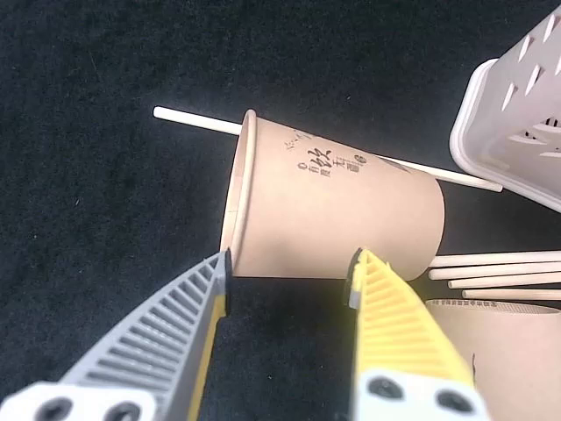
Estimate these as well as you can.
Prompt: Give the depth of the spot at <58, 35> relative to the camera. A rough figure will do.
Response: The depth is 9 in.

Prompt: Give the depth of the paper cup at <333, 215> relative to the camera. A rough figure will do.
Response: The depth is 6 in.

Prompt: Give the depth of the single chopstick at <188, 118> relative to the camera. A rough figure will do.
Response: The depth is 9 in.

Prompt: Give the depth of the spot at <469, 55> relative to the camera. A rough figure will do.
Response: The depth is 9 in.

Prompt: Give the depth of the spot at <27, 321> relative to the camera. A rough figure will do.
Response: The depth is 8 in.

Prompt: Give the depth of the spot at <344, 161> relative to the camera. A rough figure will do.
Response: The depth is 6 in.

